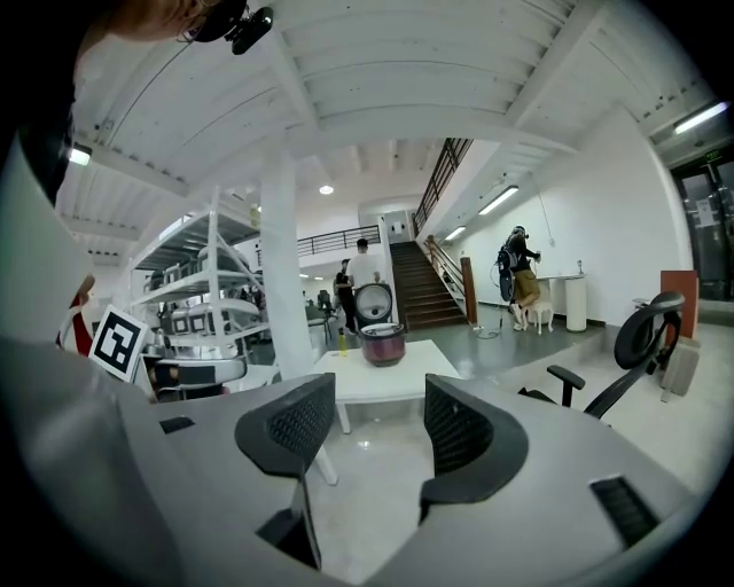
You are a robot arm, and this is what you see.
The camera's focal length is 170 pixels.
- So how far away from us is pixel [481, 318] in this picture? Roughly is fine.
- 328 cm.
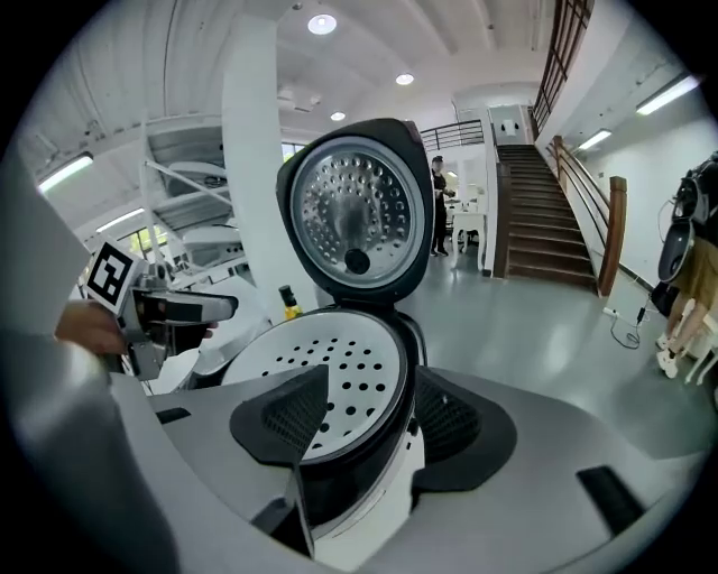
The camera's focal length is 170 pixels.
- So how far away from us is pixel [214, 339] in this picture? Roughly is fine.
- 85 cm.
